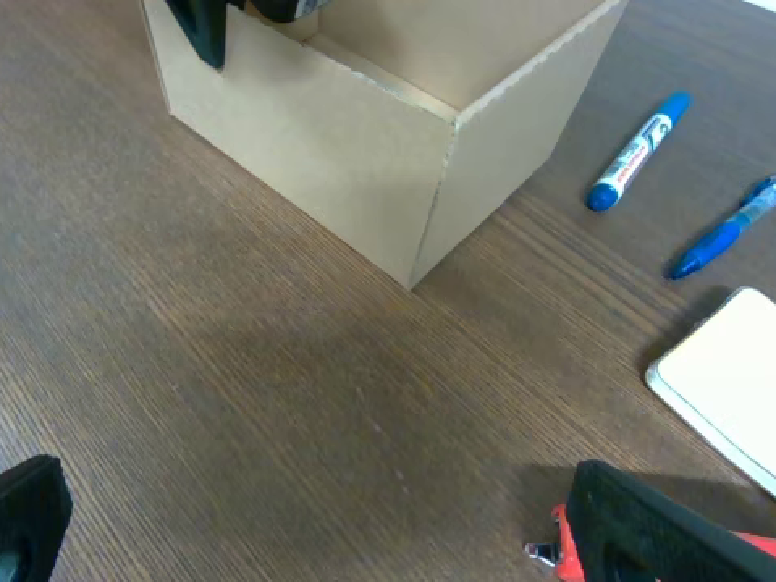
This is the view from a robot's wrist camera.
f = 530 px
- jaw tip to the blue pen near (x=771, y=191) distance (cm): 35
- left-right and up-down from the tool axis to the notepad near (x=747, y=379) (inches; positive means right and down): (7, 2)
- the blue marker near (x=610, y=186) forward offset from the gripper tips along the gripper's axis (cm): 22
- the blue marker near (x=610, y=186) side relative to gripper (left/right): right
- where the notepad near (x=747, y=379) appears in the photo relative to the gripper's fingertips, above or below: above
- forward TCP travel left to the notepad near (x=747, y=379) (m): 0.12
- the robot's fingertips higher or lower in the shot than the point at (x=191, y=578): higher
